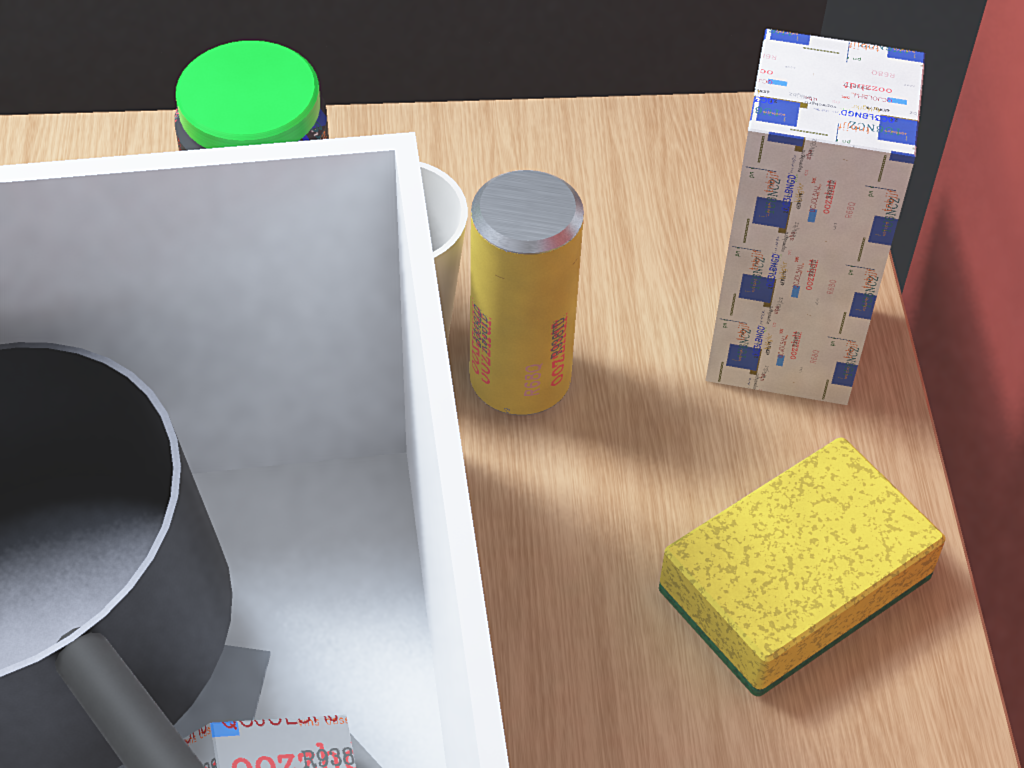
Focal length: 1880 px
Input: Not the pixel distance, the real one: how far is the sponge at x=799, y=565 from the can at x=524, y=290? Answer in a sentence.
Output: The distance is about 18.2 cm.
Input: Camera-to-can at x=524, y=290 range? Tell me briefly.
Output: About 88.6 cm from the camera.
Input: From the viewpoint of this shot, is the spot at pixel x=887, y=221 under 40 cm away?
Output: no
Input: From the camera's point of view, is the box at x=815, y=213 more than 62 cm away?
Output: yes
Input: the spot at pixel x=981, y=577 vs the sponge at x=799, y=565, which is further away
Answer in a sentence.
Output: The spot at pixel x=981, y=577 is the farther one.
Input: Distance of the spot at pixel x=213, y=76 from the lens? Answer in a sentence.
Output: The spot at pixel x=213, y=76 sits about 90.5 cm away.
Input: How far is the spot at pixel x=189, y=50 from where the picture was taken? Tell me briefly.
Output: Roughly 121.4 cm from the viewpoint.
